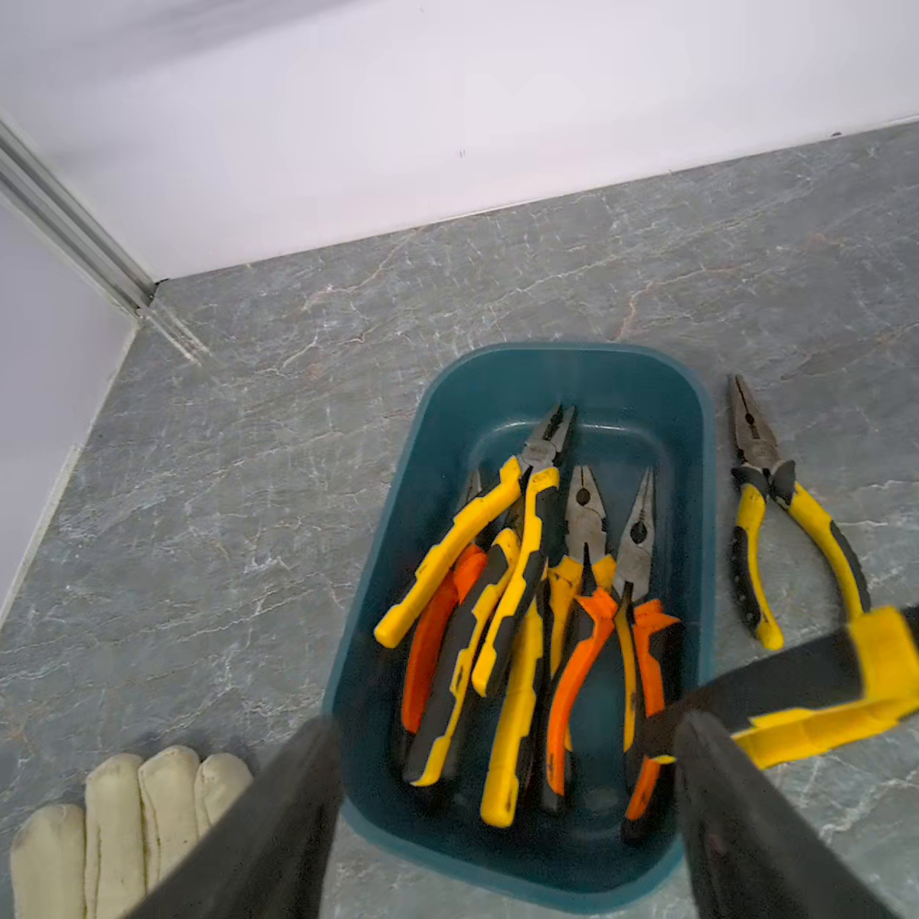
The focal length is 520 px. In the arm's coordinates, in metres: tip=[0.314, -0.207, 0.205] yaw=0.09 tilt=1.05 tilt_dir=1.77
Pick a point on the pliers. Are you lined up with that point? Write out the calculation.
Pliers: at (762, 470)
Going straight down, the gripper lands at: (568, 783)
Error right in the picture: about 0.123 m
Error up in the picture: about 0.146 m
Picture right, in the arm's axes = (cos(yaw), sin(yaw)) = (cos(0.09), sin(0.09)) = (0.996, 0.090)
Picture up, in the arm's axes = (-sin(yaw), cos(yaw)) = (-0.090, 0.996)
Move = error right * picture right + error up * picture up = 0.123 * (0.996, 0.090) + 0.146 * (-0.090, 0.996) = (0.109, 0.156) m
Target = tip + move = (0.314, -0.207) + (0.109, 0.156) = (0.423, -0.051) m
Distance to move = sqrt(0.109^2 + 0.156^2) = 0.190 m
Lined up (within 0.02 m)? 0.190 >= 0.02, so no
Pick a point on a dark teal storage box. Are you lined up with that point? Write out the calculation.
Dark teal storage box: at (563, 863)
Going straight down, the gripper lands at: (568, 783)
Error right in the picture: about -0.004 m
Error up in the picture: about -0.027 m
Picture right, in the arm's axes = (cos(yaw), sin(yaw)) = (cos(0.09), sin(0.09)) = (0.996, 0.090)
Picture up, in the arm's axes = (-sin(yaw), cos(yaw)) = (-0.090, 0.996)
Move = error right * picture right + error up * picture up = -0.004 * (0.996, 0.090) + (-0.027) * (-0.090, 0.996) = (-0.002, -0.027) m
Target = tip + move = (0.314, -0.207) + (-0.002, -0.027) = (0.312, -0.234) m
Distance to move = sqrt((-0.002)^2 + (-0.027)^2) = 0.027 m
Lined up (within 0.02 m)? 0.027 >= 0.02, so no
